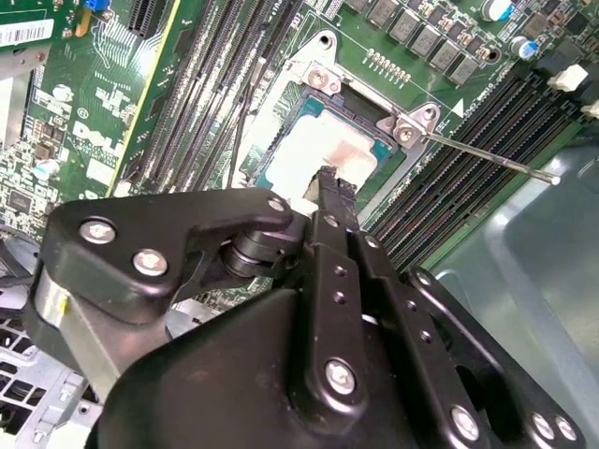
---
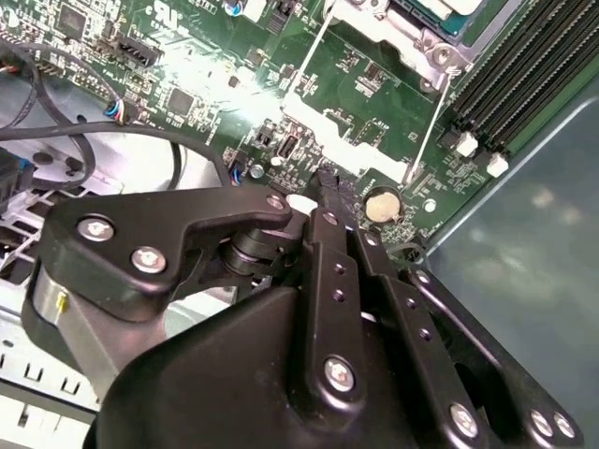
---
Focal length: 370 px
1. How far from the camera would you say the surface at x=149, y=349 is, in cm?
approx. 6.3 centimetres
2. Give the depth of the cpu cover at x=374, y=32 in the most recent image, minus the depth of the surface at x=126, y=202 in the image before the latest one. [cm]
7.9 centimetres
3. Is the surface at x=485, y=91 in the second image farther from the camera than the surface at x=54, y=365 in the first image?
no
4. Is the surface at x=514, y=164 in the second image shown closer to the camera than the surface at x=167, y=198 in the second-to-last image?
no
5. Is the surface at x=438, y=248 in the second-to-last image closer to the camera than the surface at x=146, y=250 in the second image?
no
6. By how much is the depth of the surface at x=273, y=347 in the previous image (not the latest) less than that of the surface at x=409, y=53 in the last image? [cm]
9.6 centimetres
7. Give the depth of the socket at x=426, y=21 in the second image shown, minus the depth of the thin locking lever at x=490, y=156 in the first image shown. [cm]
3.4 centimetres
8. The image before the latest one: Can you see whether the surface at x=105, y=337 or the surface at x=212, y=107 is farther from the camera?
the surface at x=212, y=107
